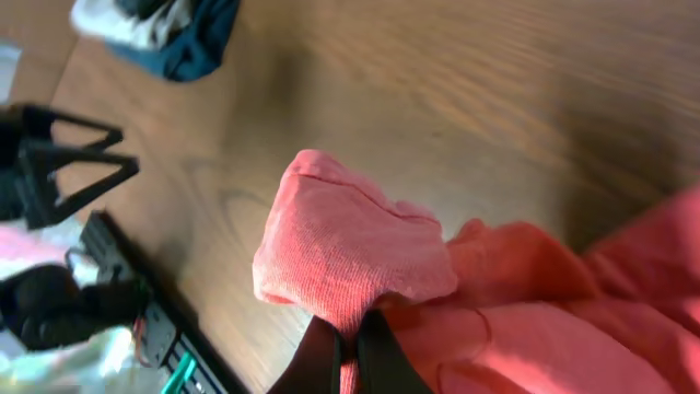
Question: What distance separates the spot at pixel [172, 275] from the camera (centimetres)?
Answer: Estimated at 51.3 centimetres.

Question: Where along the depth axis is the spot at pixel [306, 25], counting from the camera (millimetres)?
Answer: Close to 448 millimetres.

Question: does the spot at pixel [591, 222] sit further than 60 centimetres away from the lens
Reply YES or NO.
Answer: NO

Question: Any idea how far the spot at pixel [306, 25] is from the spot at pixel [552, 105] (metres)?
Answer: It's about 0.303 metres.

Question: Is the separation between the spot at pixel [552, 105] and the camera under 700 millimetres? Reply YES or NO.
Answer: YES

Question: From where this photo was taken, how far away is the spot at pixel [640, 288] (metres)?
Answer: That's 0.250 metres.

